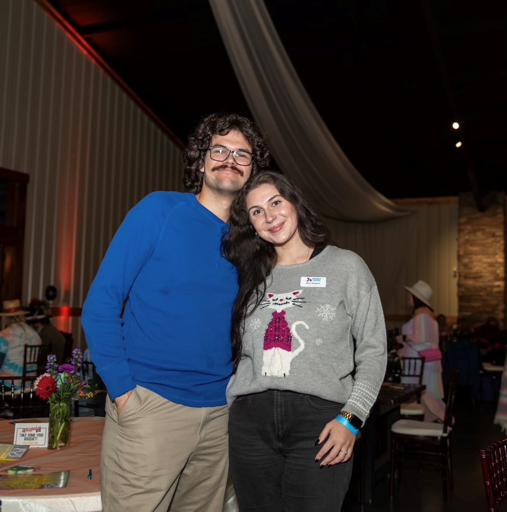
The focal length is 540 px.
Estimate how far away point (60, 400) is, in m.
2.059
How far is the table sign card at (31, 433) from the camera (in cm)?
201.6
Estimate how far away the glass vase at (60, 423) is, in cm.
202.3
